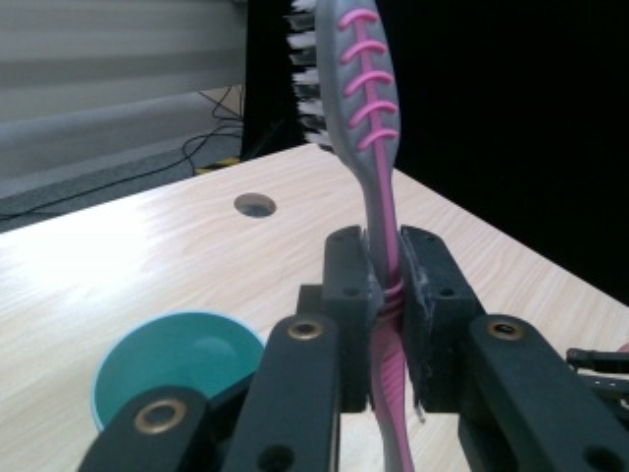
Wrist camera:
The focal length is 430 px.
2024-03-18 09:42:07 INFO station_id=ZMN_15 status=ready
**Question:** Report the depth value at the mug near 181,364. Use a full sentence.
**Answer:** From the viewpoint of this photo, the mug near 181,364 is 0.268 metres away.

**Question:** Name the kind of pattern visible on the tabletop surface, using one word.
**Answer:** Woodgrain

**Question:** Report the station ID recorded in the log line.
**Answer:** ZMN_15

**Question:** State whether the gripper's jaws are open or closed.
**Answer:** The gripper is closed around a toothbrush.

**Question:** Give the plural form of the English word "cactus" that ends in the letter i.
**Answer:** Cacti

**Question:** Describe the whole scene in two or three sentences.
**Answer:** A black gripper holds a pink and grey toothbrush upright, with its bristles facing left, above a light wood-look table. A teal, round, open container sits on the table to the left, near a round hole in the tabletop. Behind the table are a pale grey surface, some dark cables on the floor and a large black area.

